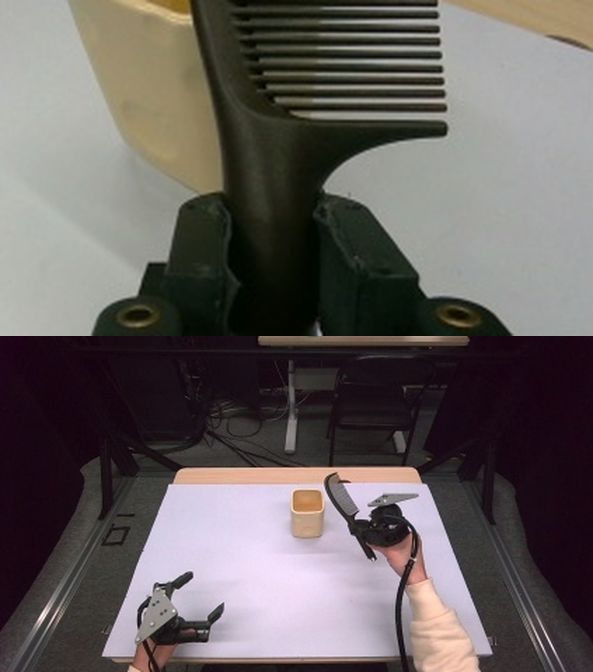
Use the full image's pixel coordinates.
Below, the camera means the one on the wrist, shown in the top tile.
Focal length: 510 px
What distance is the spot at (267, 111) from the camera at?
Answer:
Somewhere near 8.3 cm.
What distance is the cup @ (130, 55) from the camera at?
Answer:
Somewhere near 18.7 cm.
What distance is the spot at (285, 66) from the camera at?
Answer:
Somewhere near 8.5 cm.
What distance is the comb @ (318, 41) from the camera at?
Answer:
Somewhere near 8.6 cm.
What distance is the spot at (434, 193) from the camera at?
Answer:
Somewhere near 25.5 cm.
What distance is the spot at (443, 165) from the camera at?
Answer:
Somewhere near 26.5 cm.
